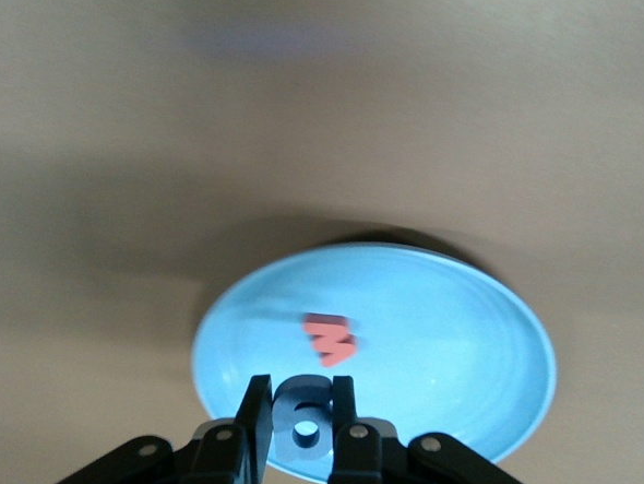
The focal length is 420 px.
viewer distance to the small dark-blue letter located at 302,420:
14.4 cm
relative depth the surface at 519,331 wrt the surface at 221,79:
4.1 cm
farther object (the surface at 213,251 | the surface at 51,450):
The surface at 51,450
distance from the surface at 237,274 to the surface at 533,9:
17.9 cm
the surface at 533,9 vs the surface at 203,202 farther:
The surface at 203,202
measured distance the surface at 519,331 to the small dark-blue letter located at 302,420:
13.2 cm
range to the surface at 237,274:
23.0 cm
